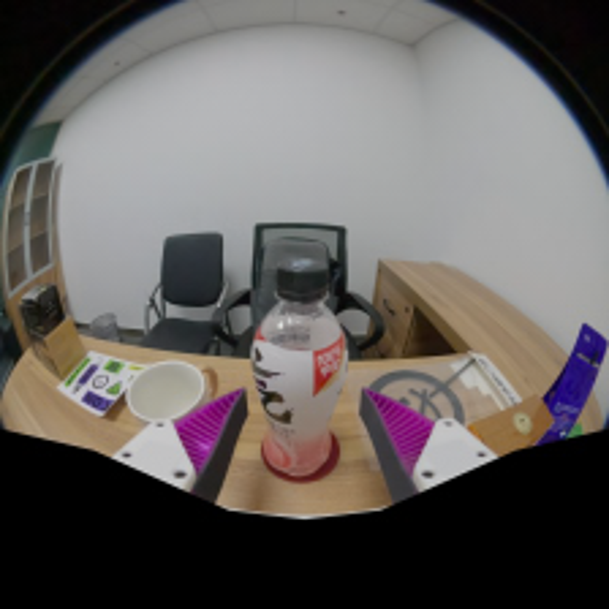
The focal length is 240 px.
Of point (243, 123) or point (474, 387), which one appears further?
point (243, 123)

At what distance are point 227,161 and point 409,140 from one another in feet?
3.753

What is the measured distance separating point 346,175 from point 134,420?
144.2cm

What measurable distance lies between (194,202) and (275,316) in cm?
143.7

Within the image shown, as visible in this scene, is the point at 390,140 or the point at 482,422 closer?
the point at 482,422

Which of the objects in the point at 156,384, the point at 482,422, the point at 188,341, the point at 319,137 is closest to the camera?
the point at 482,422

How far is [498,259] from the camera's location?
2.455 feet

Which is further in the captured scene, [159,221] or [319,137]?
[159,221]

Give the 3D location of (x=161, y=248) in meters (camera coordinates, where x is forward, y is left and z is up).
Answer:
(1.352, 0.957, 0.367)

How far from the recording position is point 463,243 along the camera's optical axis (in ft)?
3.301

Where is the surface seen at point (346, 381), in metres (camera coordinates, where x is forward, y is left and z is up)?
(0.341, -0.063, -0.118)

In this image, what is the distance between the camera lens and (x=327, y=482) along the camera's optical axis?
0.633 feet

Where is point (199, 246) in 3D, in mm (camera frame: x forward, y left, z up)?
(1129, 547, 300)

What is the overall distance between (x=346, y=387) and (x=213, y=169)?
1.395 meters

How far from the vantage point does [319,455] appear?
18.5 cm

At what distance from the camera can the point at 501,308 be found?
2.032 feet

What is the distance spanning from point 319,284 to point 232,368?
0.286 meters

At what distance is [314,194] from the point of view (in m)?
1.281

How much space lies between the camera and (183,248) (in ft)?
3.709

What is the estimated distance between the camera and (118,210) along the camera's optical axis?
1.196 metres

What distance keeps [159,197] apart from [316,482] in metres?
1.648

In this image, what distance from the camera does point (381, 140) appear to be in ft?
3.739

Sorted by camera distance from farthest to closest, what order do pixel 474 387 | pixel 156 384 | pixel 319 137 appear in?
pixel 319 137, pixel 474 387, pixel 156 384
